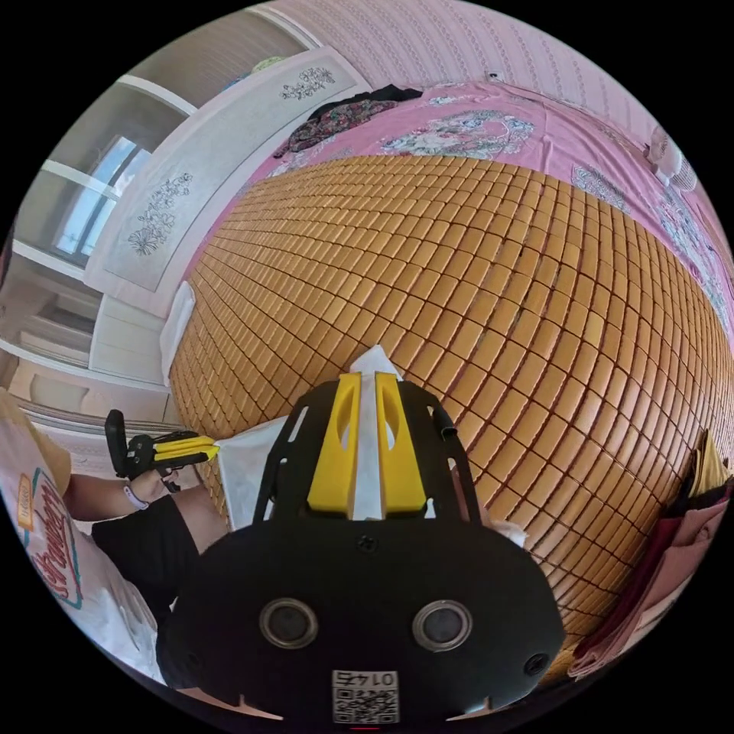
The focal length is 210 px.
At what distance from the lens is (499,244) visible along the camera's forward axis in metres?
0.184

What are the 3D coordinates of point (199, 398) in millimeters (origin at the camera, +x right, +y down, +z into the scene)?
(-356, 49, 370)

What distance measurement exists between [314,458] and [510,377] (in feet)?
0.570

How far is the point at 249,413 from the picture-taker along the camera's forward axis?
0.287 m

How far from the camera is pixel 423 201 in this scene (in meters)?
0.237

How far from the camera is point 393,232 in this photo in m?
0.248

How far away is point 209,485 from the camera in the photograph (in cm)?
31.8

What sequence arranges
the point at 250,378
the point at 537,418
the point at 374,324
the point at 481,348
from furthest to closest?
the point at 250,378
the point at 374,324
the point at 481,348
the point at 537,418

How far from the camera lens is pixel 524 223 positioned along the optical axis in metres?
0.172

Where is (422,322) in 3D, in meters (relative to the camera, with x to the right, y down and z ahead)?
(0.055, -0.054, 0.210)

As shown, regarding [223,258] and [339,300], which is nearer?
[339,300]

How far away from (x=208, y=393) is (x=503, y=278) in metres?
0.505

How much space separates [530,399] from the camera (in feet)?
0.503

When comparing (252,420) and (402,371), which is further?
(252,420)

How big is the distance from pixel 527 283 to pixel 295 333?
0.282m

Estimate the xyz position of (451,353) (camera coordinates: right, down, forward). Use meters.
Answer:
(0.078, -0.020, 0.193)

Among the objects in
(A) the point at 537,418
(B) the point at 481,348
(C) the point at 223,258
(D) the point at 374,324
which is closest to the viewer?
(A) the point at 537,418

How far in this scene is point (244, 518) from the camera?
0.255 metres

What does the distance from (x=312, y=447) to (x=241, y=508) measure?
0.309 metres

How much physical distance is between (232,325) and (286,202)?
13.31 inches

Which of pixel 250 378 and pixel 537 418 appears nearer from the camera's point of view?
pixel 537 418

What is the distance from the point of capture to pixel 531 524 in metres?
0.126

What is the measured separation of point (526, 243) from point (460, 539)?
0.270m
